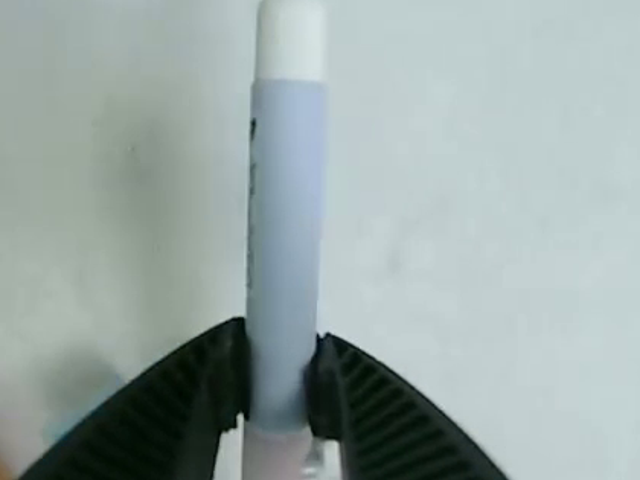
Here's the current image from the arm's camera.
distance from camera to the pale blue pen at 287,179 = 12.0 cm
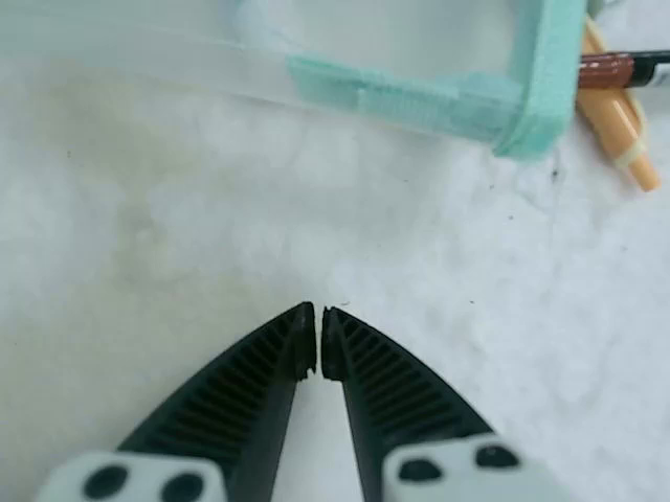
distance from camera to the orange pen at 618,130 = 14.1 cm
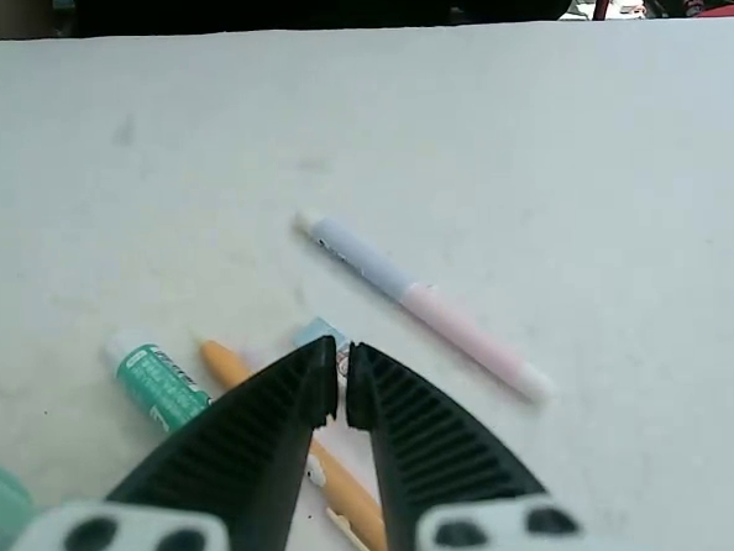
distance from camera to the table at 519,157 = 29.3 cm
